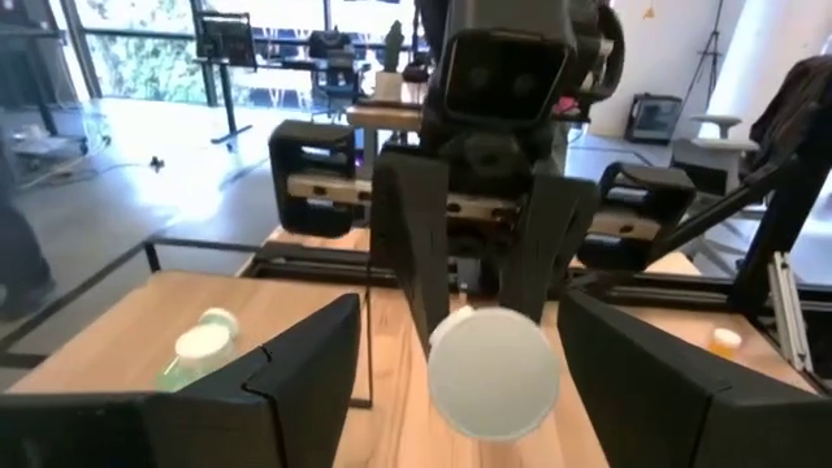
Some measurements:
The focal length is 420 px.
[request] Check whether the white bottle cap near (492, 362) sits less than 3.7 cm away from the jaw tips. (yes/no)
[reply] Yes.
